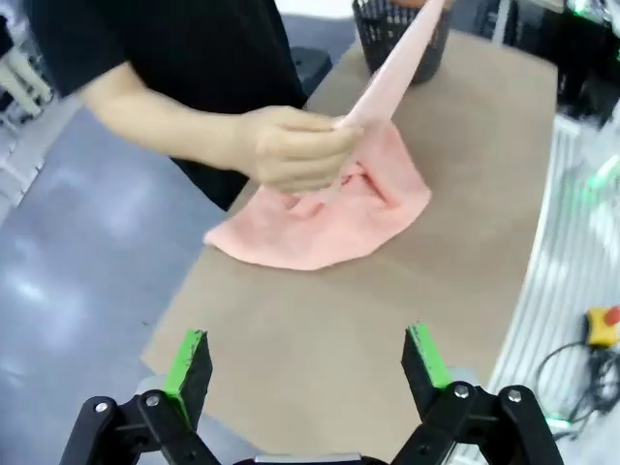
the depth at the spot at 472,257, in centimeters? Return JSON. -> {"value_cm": 59.9}
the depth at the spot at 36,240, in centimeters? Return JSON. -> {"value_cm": 204.0}
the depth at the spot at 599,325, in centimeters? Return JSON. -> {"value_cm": 55.1}
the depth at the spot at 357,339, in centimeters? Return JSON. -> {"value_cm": 57.7}
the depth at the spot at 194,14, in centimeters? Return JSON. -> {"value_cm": 48.0}
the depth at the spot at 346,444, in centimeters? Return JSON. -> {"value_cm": 50.7}
